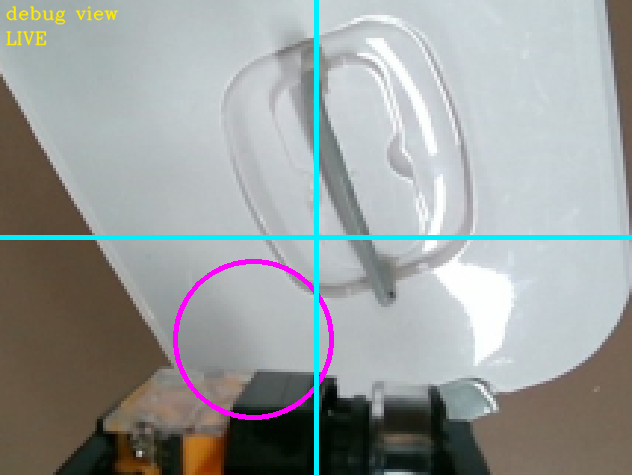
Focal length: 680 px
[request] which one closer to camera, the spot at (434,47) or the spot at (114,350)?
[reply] spot at (434,47)
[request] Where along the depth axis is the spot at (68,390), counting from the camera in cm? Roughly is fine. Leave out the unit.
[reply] 53
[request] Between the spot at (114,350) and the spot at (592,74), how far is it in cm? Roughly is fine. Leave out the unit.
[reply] 39
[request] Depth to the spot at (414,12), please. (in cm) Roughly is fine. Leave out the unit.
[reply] 26
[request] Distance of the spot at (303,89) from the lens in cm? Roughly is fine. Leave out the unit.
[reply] 26
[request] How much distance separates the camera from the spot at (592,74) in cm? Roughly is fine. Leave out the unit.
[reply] 28
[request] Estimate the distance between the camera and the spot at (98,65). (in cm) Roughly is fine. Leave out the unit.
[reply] 26
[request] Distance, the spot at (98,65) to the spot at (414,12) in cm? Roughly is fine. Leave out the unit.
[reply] 13
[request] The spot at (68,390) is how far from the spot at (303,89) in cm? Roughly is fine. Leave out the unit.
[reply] 37
